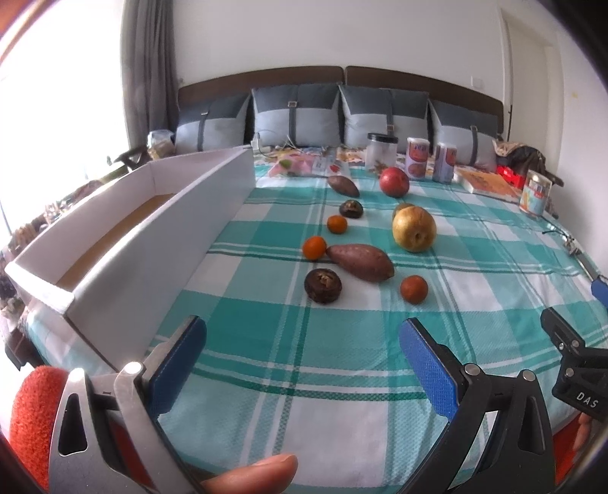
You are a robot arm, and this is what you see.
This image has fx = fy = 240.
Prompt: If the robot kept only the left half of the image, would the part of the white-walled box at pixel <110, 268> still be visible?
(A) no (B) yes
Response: B

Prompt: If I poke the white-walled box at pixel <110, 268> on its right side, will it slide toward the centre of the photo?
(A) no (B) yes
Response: A

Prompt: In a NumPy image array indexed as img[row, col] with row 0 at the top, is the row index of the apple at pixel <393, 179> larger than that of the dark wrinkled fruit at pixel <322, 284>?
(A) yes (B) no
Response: B

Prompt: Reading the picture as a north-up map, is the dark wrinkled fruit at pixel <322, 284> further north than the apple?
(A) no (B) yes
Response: A

